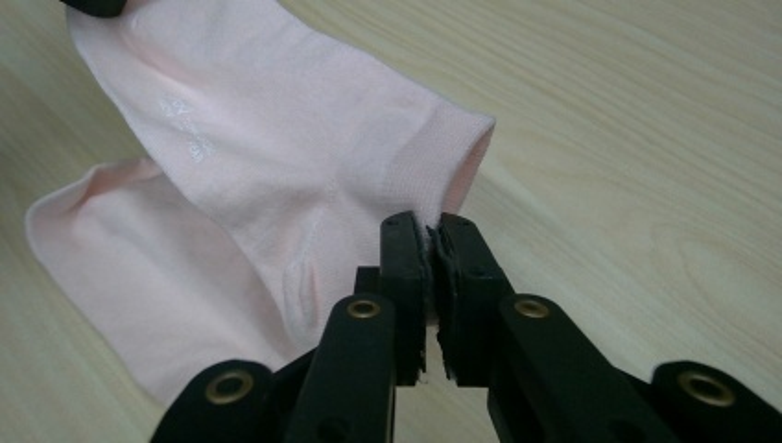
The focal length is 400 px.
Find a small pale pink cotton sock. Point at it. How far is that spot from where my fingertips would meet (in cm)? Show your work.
Where the fingertips would meet: at (422, 244), depth ≈ 11.2 cm
Small pale pink cotton sock: at (205, 242), depth ≈ 18.7 cm
Ahead = object depth - fingertip depth = 18.7 - 11.2 = 7.5 cm
Right of the fingertips ≈ -9.5 cm
Down from the fingertips ≈ 0.4 cm
Straight-line distance = √(ahead² + right² + down²) = √(7.5² + (-9.5)² + 0.4²) = 12.1 cm
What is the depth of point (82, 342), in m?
0.178
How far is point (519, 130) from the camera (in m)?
0.211
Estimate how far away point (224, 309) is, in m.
0.175
